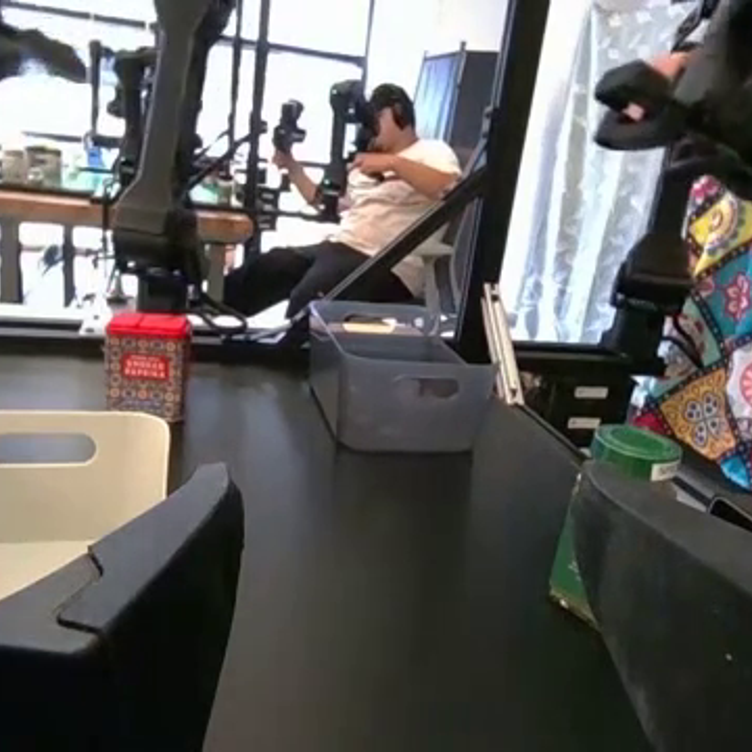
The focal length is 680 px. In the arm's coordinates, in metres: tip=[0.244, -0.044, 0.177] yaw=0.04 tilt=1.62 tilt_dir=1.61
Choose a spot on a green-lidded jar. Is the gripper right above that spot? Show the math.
Green-lidded jar: pixel (631, 448)
Where the gripper would land: below the picture
Gap right in the picture: about 0.151 m
Gap up in the picture: about 0.234 m
Picture right, in the arm's axes = (cos(yaw), sin(yaw)) = (cos(0.04), sin(0.04)) = (0.999, 0.040)
Picture up, in the arm's axes = (-sin(yaw), cos(yaw)) = (-0.040, 0.999)
Move = gap right * picture right + gap up * picture up = 0.151 * (0.999, 0.040) + 0.234 * (-0.040, 0.999) = (0.141, 0.240) m
Target = tip + move = (0.244, -0.044) + (0.141, 0.240) = (0.385, 0.196) m
Length of the move = sqrt(0.141^2 + 0.240^2) = 0.278 m
Lined up (within 0.02 m)? 0.278 >= 0.02, so no
